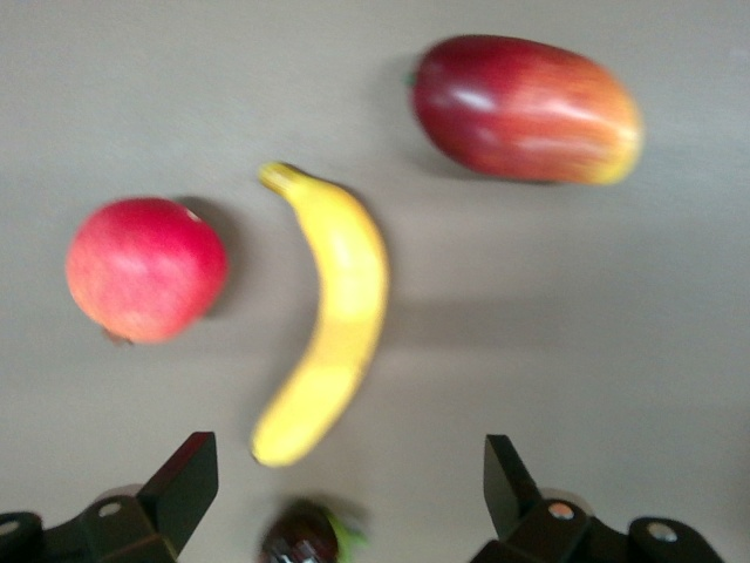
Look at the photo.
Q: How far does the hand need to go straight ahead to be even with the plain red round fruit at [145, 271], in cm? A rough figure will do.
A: 7 centimeters
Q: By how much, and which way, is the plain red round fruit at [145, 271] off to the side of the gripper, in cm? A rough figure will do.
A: Left 11 centimeters
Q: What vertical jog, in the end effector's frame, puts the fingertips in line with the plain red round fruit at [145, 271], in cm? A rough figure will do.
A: Up 6 centimeters
